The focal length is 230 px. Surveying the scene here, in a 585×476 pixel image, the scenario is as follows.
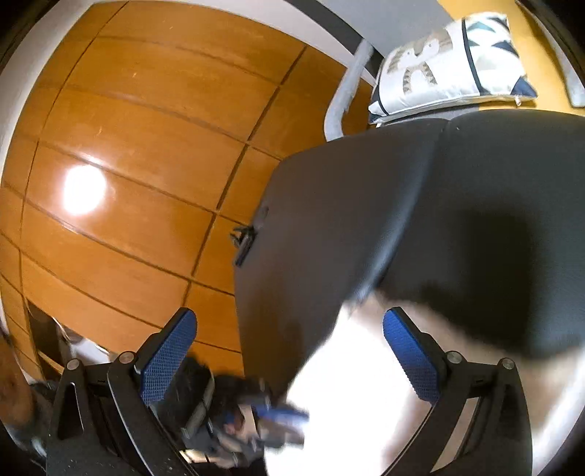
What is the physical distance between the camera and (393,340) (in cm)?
9.5

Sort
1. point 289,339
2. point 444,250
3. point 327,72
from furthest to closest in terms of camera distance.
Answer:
1. point 327,72
2. point 289,339
3. point 444,250

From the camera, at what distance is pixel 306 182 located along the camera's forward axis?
20.54 inches

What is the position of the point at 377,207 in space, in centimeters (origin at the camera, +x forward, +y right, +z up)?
(26.0, 11.0, 4.6)

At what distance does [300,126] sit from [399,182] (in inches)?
35.08

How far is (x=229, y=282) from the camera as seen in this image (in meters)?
1.05

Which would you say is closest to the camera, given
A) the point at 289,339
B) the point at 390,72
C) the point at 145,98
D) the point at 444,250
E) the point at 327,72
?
the point at 444,250

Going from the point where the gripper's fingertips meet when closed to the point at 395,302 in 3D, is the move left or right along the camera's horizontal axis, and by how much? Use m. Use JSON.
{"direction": "right", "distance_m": 0.097}

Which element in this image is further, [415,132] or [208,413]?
[415,132]

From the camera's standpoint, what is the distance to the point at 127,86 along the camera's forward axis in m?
0.66

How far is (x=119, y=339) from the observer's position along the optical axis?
92.4 cm

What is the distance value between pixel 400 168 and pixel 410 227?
8.6 centimetres

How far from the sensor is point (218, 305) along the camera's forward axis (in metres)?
1.06

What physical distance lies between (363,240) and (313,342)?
14.3cm

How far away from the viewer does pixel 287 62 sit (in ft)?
2.90

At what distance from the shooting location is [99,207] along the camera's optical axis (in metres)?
0.77

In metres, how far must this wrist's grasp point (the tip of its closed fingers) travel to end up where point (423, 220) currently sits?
0.15

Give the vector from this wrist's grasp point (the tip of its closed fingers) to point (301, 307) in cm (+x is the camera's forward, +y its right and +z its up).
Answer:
(20.4, 1.9, -5.9)

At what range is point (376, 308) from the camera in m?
0.20

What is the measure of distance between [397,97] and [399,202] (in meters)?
0.43

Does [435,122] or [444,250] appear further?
[435,122]

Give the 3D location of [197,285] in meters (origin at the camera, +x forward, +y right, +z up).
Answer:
(1.005, -0.429, -0.194)

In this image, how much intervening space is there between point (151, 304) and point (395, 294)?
112.0 cm

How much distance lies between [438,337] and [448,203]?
0.388 ft

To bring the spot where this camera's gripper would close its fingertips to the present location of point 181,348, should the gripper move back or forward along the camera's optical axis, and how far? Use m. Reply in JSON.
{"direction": "back", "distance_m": 0.041}

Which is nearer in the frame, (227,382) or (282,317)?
(227,382)

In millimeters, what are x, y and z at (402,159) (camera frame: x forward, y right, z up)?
(242, 143, 106)
